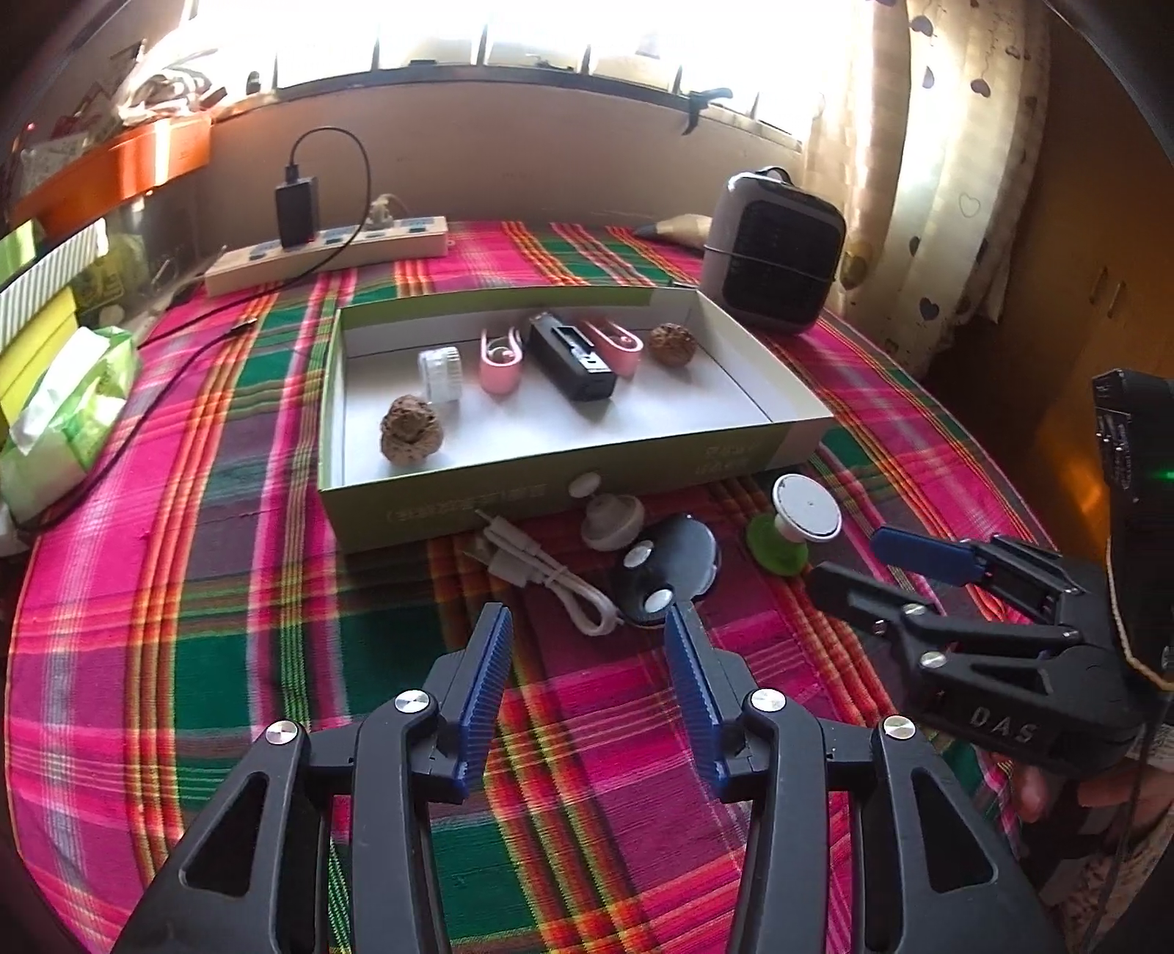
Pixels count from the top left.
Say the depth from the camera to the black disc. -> approximately 15.0 cm
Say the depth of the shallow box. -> approximately 16.2 cm
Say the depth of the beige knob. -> approximately 16.5 cm
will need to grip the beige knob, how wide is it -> approximately 2.2 cm
